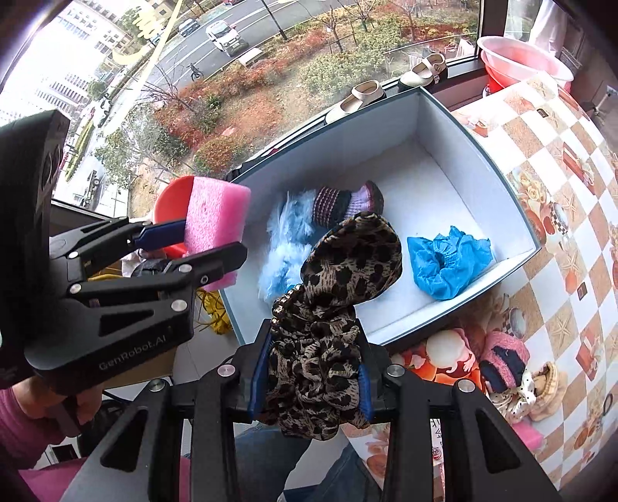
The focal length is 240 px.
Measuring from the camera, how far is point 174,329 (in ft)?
0.267

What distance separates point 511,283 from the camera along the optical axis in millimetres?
216

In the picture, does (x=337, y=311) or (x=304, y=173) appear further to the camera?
(x=304, y=173)

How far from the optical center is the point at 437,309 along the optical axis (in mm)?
189

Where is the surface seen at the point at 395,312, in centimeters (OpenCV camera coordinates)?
(9.6, 5.5, 25.6)

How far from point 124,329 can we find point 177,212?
510 mm

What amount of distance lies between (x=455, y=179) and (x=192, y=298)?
296 mm

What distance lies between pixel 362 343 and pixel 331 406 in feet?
0.099

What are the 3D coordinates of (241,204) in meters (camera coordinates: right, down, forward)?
(-0.043, -0.036, 0.138)

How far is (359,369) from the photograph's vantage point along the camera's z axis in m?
0.083

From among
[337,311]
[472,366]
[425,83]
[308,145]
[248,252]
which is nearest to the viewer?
[337,311]

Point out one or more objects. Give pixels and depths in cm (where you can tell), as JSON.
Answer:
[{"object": "leopard-print cloth", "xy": [340, 301], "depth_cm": 9.4}, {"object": "knitted sock", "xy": [343, 201], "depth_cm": 24.7}, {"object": "checked tablecloth", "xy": [559, 192]}, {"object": "blue shoe cover", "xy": [448, 263]}]

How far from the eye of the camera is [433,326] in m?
0.193

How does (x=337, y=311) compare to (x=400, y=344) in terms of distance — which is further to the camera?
(x=400, y=344)

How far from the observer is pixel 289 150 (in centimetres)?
22.1

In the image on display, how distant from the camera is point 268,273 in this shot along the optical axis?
0.868 ft

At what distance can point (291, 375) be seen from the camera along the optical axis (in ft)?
0.294

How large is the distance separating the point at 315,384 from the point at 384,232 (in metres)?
0.065
